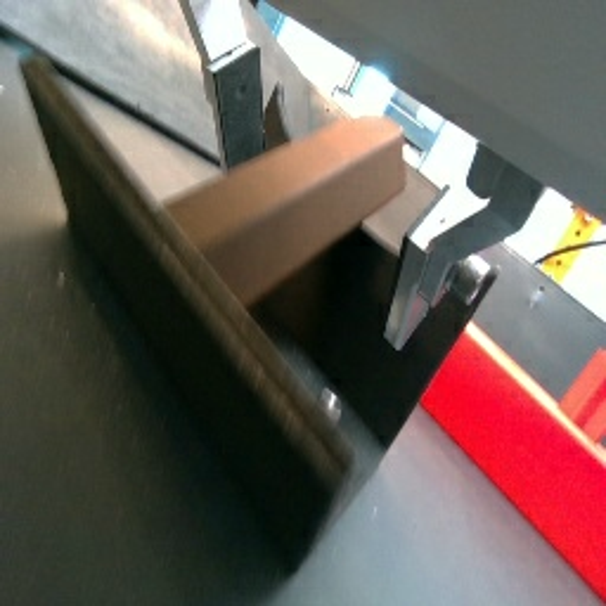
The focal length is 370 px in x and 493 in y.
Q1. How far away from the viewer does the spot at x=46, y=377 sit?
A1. Roughly 0.083 m

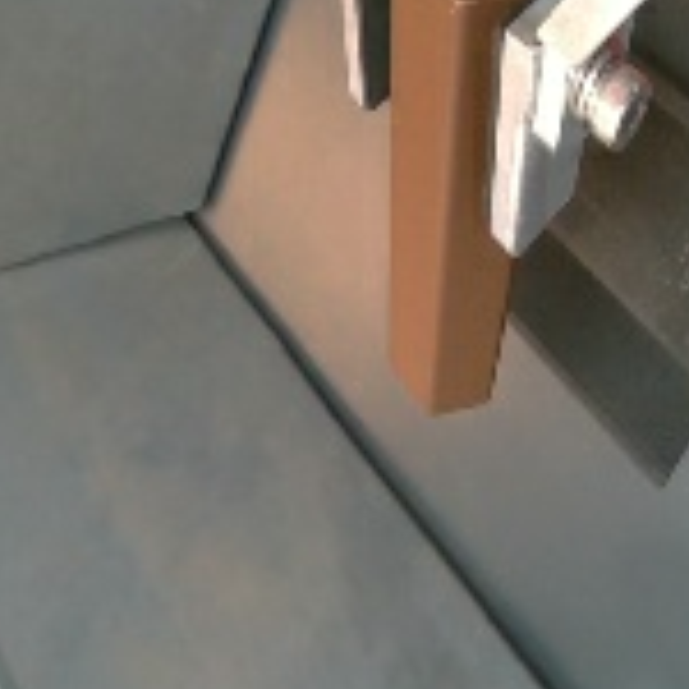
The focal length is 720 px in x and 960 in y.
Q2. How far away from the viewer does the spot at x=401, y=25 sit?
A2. Roughly 0.131 m

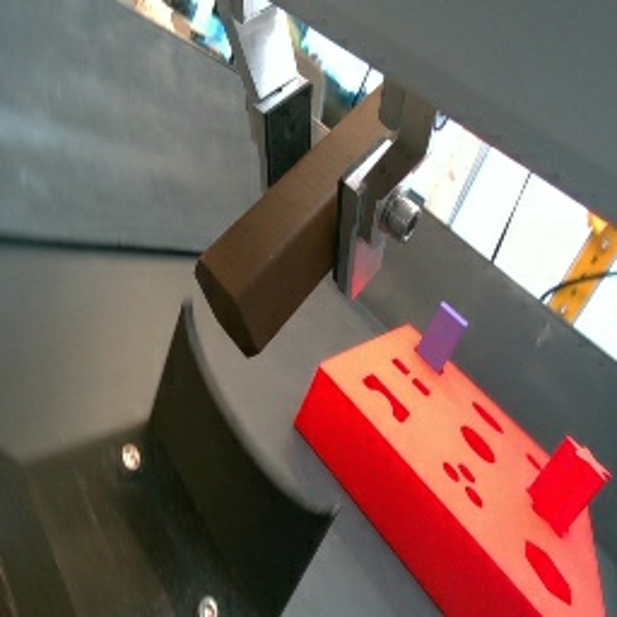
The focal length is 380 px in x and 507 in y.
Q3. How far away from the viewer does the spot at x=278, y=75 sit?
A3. Roughly 0.135 m

